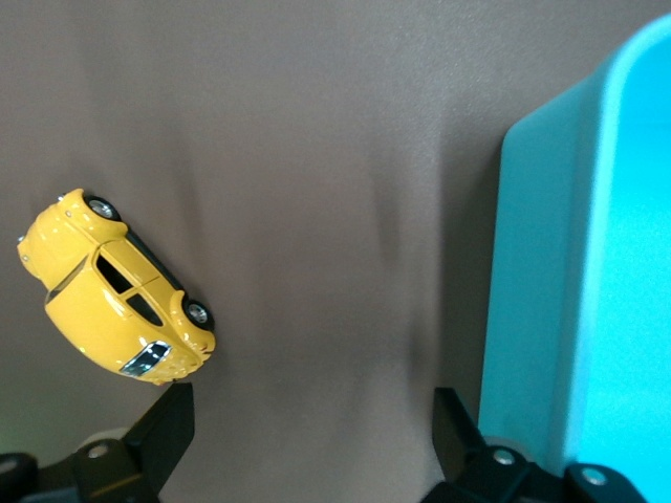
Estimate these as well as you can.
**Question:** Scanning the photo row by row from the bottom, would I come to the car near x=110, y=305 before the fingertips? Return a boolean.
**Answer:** false

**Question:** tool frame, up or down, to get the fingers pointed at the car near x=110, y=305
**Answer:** up

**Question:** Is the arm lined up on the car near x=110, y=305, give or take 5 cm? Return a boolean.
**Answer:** false

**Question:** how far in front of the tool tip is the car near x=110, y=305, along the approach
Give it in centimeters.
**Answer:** about 1.5 cm

